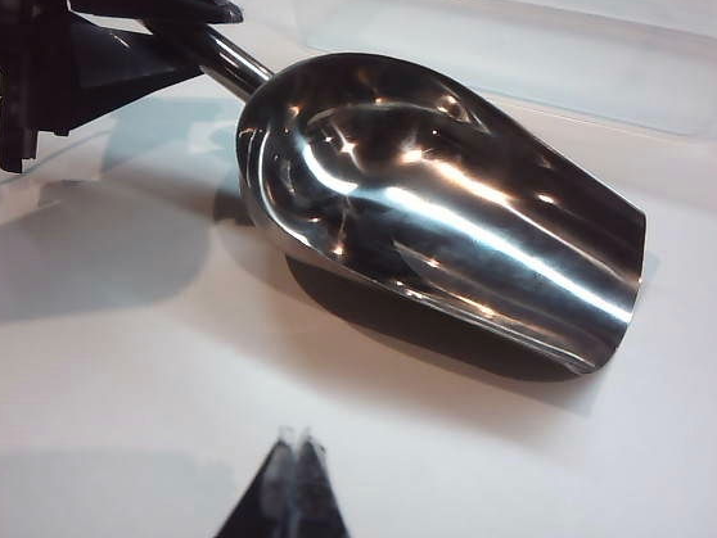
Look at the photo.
<question>Give the distance from the end effector fingertips to the scoop. Give it in millimetres. Leave out the unit.</question>
<answer>138</answer>
